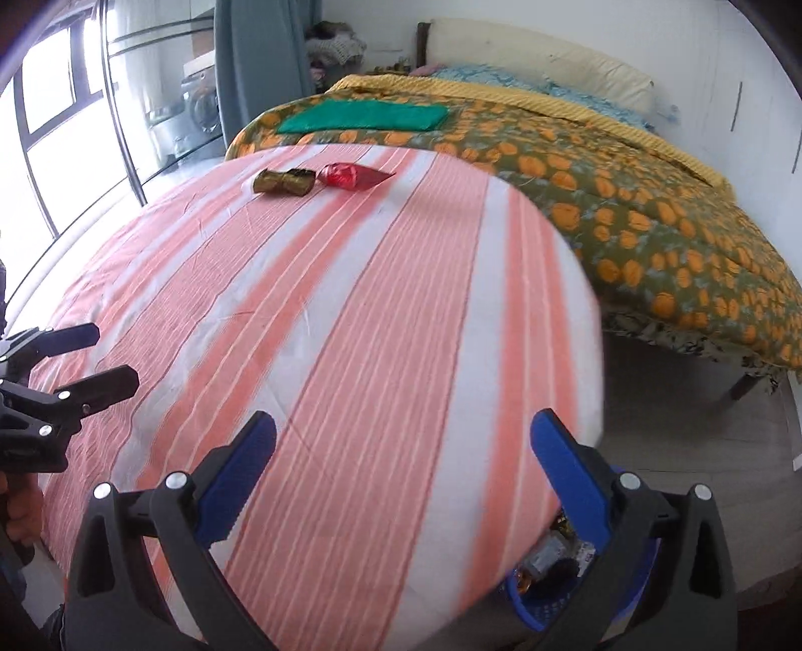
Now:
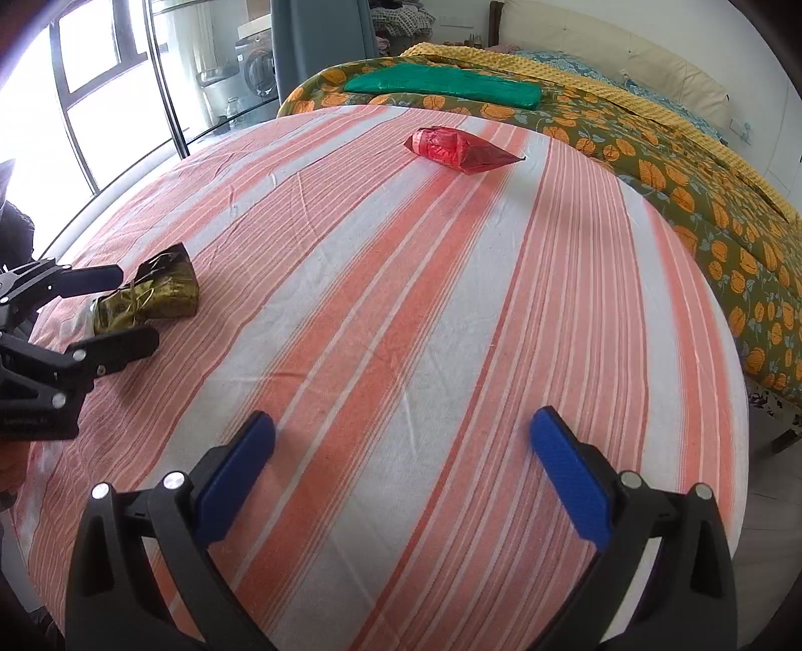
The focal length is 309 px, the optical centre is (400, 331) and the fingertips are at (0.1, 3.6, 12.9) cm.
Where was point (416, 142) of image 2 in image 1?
[325, 176]
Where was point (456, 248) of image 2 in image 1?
[344, 239]
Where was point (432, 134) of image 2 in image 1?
[335, 169]
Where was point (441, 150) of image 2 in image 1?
[342, 178]
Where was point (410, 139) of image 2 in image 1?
[320, 174]
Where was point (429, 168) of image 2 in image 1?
[334, 192]
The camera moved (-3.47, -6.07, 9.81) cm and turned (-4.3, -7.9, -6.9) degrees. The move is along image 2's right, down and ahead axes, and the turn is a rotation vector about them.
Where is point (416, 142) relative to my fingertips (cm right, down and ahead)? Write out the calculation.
In image 1: (325, 176)
Lens distortion: too large to triangulate
Estimated depth ≈ 23.1 cm
Right of the camera ≈ 1.4 cm
Down from the camera ≈ -16.3 cm
Offset = (right, down, depth) - fingertips = (1.4, -16.3, 23.1) - (0.1, 3.6, 12.9) = (1.3, -19.9, 10.2) cm
Between the fingers? no
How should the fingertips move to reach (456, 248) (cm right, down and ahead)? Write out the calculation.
In image 1: (344, 239)
Lens distortion: too large to triangulate
Estimated depth ≈ 16.7 cm
Right of the camera ≈ 3.2 cm
Down from the camera ≈ -4.7 cm
Offset = (right, down, depth) - fingertips = (3.2, -4.7, 16.7) - (0.1, 3.6, 12.9) = (3.1, -8.3, 3.8) cm
Between the fingers? no
